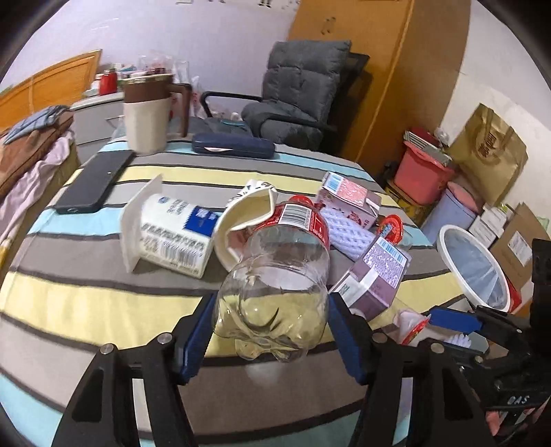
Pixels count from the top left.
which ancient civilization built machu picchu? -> the inca
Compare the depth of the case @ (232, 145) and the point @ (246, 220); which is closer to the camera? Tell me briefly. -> the point @ (246, 220)
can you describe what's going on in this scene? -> a black two-fingered gripper is reaching over a table with a striped cloth, where a clear container, small boxes, a phone and other bits are gathered. behind it there's a dark grey office chair, a wooden door or panel, and a bed off to the left. the right side is cluttered with buckets, a paper bag and a cardboard box.
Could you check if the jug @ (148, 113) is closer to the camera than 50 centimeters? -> Yes.
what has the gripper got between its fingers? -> a clear, see-through container with pale yellowish stuff visible in or through it.
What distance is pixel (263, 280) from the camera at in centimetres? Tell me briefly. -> Approximately 9.5 centimeters.
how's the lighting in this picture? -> it's bright and fairly even, with a few reflections on the shiny plastic.
